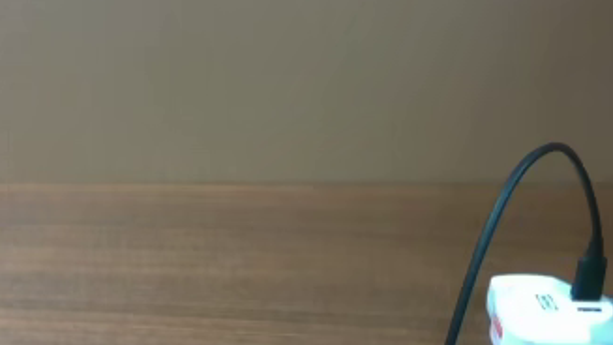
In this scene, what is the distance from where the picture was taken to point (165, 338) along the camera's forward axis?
1.323 ft

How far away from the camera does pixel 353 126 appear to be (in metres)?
0.627

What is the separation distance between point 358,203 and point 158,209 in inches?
7.75

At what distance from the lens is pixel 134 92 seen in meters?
0.610

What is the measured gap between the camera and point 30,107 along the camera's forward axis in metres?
0.616

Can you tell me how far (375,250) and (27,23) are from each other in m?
0.400

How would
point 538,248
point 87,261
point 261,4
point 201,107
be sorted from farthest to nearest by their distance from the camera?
point 201,107 → point 261,4 → point 538,248 → point 87,261

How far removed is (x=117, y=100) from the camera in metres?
0.613

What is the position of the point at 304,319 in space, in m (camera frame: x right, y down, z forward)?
(-0.002, 0.104, 0.427)

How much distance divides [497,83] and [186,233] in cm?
33.0

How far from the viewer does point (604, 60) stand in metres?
0.603

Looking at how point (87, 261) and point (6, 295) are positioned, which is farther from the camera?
point (87, 261)

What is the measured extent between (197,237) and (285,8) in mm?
229

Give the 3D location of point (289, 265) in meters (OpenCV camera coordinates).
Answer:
(-0.015, 0.076, 0.495)

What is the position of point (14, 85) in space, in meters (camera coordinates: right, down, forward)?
(-0.303, -0.090, 0.605)

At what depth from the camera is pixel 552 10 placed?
58.3 cm

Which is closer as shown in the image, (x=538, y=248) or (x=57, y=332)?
(x=57, y=332)

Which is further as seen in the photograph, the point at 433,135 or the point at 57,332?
the point at 433,135

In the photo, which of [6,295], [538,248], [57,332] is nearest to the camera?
[57,332]

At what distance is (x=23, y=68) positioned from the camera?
59.9 cm

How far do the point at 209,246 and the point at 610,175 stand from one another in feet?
1.373

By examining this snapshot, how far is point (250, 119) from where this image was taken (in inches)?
24.49

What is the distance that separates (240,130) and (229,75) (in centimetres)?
5.8
